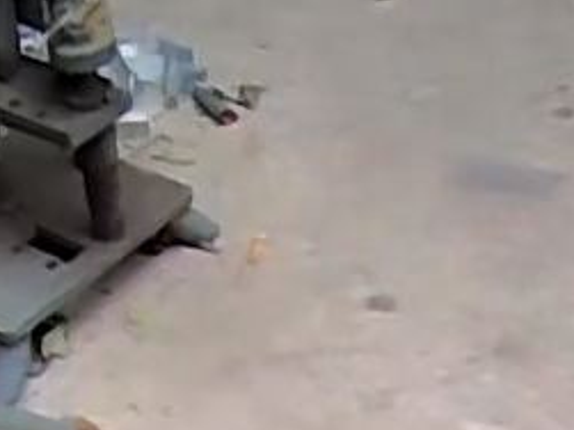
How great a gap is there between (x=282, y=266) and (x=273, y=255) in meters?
0.015

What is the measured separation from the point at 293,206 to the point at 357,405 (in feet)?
0.878

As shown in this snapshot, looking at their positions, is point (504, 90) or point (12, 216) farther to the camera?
point (504, 90)

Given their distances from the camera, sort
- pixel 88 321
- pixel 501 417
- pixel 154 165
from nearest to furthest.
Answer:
pixel 501 417
pixel 88 321
pixel 154 165

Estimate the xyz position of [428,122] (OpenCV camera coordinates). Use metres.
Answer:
(0.142, -0.093, 1.299)

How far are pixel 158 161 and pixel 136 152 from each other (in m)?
0.040

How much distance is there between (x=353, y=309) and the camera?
42.59 inches

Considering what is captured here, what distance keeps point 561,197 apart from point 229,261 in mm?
310

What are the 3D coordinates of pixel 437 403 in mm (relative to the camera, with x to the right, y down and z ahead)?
(115, 144, 994)

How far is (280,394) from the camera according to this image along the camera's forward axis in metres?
1.004

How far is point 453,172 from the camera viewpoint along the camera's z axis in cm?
123.3

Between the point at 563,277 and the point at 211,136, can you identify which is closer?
the point at 563,277

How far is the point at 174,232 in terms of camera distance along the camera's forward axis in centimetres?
112.2

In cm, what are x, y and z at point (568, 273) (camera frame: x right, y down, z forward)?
(23.7, 4.9, 109.8)

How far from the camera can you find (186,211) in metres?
1.117

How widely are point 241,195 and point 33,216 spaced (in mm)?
204

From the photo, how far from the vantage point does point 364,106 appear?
4.385ft

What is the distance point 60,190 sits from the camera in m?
1.132

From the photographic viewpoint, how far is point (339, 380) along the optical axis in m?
1.010

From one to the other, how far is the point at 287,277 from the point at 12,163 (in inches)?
10.34

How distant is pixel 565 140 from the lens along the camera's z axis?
4.105ft

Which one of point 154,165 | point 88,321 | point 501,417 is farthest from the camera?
point 154,165
